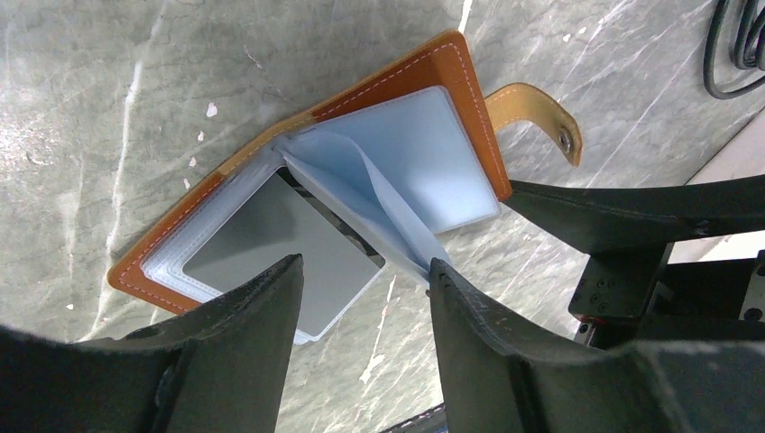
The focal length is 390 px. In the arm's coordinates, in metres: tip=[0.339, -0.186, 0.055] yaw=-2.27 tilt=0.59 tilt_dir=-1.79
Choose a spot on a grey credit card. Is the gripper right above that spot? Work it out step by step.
Grey credit card: pixel (280, 239)
Where the gripper would land: (335, 226)
Offset right in the picture ≈ -0.024 m
Offset up in the picture ≈ 0.001 m
Picture right, in the arm's axes = (cos(yaw), sin(yaw)) = (cos(-2.27), sin(-2.27)) = (-0.644, -0.765)
Picture up, in the arm's axes = (-sin(yaw), cos(yaw)) = (0.765, -0.644)
Move = offset right · picture right + offset up · picture up = -0.024 · (-0.644, -0.765) + 0.001 · (0.765, -0.644) = (0.016, 0.018) m
Target = tip + move = (0.339, -0.186) + (0.016, 0.018) = (0.355, -0.168) m
Length of the move = √(0.016² + 0.018²) = 0.024 m
Lined up (within 0.02 m)? 0.024 ≥ 0.02, so no
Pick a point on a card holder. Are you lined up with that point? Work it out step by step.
Card holder: pixel (451, 81)
Where the gripper would land: (335, 226)
Offset right in the picture ≈ 0.038 m
Offset up in the picture ≈ 0.062 m
Picture right, in the arm's axes = (cos(yaw), sin(yaw)) = (cos(-2.27), sin(-2.27)) = (-0.644, -0.765)
Picture up, in the arm's axes = (-sin(yaw), cos(yaw)) = (0.765, -0.644)
Move = offset right · picture right + offset up · picture up = 0.038 · (-0.644, -0.765) + 0.062 · (0.765, -0.644) = (0.023, -0.069) m
Target = tip + move = (0.339, -0.186) + (0.023, -0.069) = (0.362, -0.255) m
Length of the move = √(0.023² + (-0.069)²) = 0.073 m
Lined up (within 0.02 m)? 0.073 ≥ 0.02, so no
